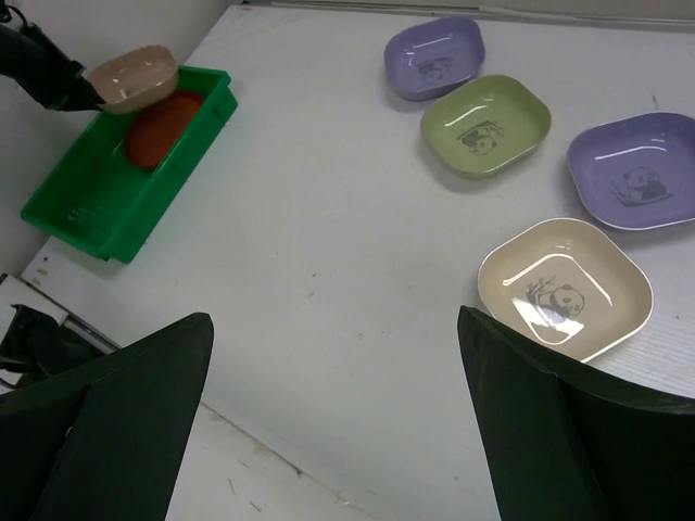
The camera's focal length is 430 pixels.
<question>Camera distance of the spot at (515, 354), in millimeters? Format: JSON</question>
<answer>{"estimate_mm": 99}</answer>
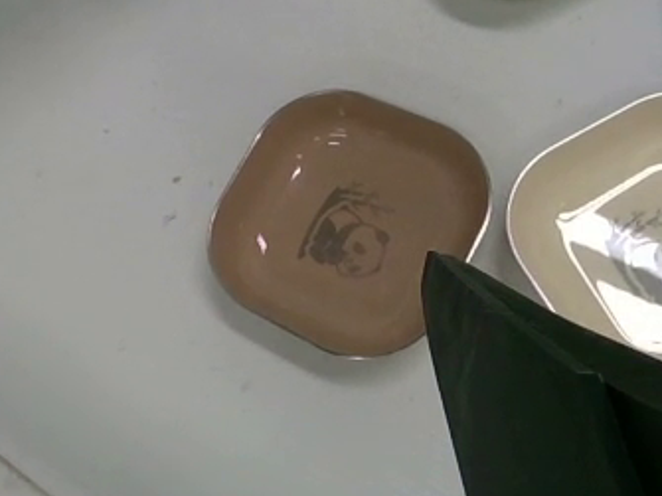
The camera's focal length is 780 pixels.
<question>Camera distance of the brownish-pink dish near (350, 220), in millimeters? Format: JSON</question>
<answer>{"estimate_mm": 470}</answer>
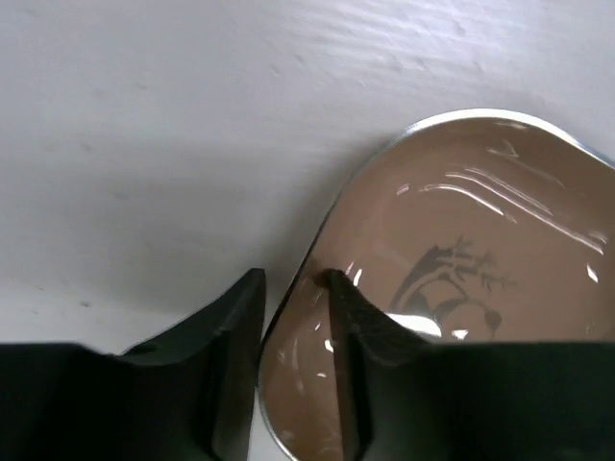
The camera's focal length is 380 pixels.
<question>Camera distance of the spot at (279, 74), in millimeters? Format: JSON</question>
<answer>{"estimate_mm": 130}</answer>
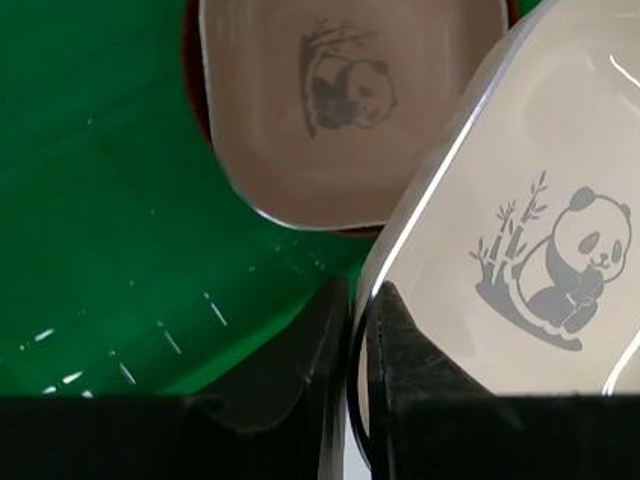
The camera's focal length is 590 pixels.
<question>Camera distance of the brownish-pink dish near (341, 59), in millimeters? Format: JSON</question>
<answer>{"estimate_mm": 297}</answer>
